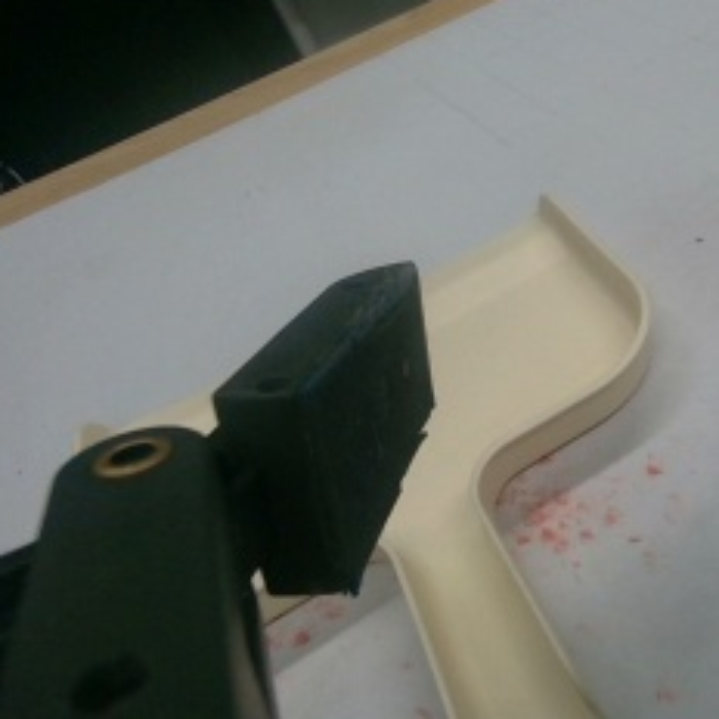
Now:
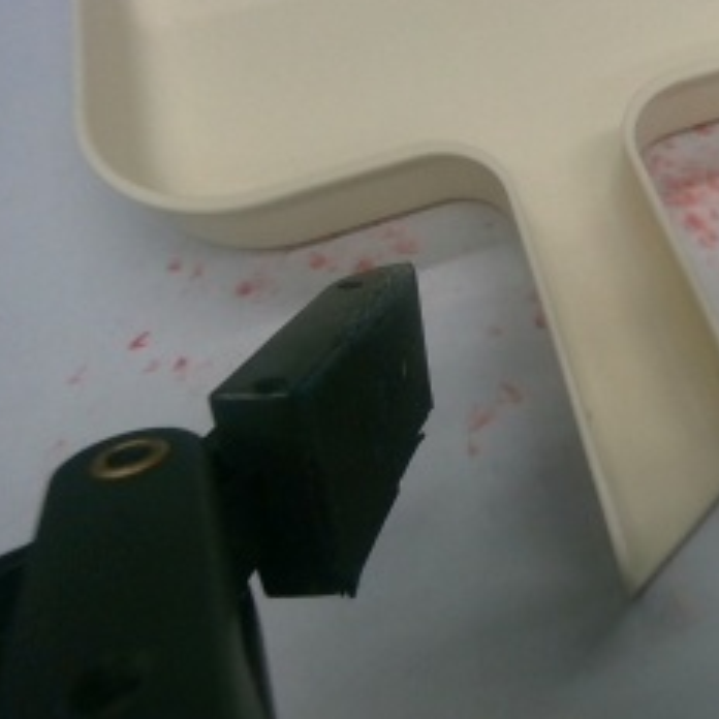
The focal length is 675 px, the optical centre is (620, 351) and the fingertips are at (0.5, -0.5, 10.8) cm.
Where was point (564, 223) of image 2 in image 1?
[447, 559]
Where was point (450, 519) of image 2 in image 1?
out of view
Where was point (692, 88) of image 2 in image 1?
[524, 440]
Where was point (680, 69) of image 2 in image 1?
[509, 430]
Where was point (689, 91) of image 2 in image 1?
[522, 442]
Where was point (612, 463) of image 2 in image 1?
out of view
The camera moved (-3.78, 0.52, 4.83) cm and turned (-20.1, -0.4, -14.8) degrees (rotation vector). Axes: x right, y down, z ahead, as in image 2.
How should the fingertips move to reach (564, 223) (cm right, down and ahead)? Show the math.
Match in image 1: (447, 559)
Lens distortion: small
With the camera's turn undone = (447, 559) rotated by (20.1, 0.4, 14.8) degrees = (442, 270)
Parallax in x = 442 - 564 = -122 px
Pixels from centre = 442 - 620 = -178 px
Depth = (focal length · move right - pixels from centre · move ahead) / parallax = (675 · (-3.78) - (-178) · 4.83) / (-122) = (-2551.5 - (-859.74)) / (-122) = -1691.76 / (-122) = 13.9 cm
Right of the camera = (x - centre x) · depth / focal length = (564 - 620) · 13.9 / 675 = -1.2 cm
Down from the camera = (y - centre y) · depth / focal length = (223 - 351) · 13.9 / 675 = -2.6 cm
From the fingertips = (right, down, depth) - fingertips = (-1.2, -2.6, 13.9) - (0.5, -0.5, 10.8) = (-1.7, -2.1, 3.1) cm
Between the fingers? no
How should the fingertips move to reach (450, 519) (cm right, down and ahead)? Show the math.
Match in image 1: out of view, so can't triangulate
Depth by eye ≈ 12.1 cm
Right of the camera = (x - centre x) · depth / focal length = (450 - 620) · 12.1 / 675 = -3.0 cm
Down from the camera = (y - centre y) · depth / focal length = (519 - 351) · 12.1 / 675 = 3.0 cm
From the fingertips = (right, down, depth) - fingertips = (-3.0, 3.0, 12.1) - (0.5, -0.5, 10.8) = (-3.5, 3.5, 1.3) cm
Between the fingers? no
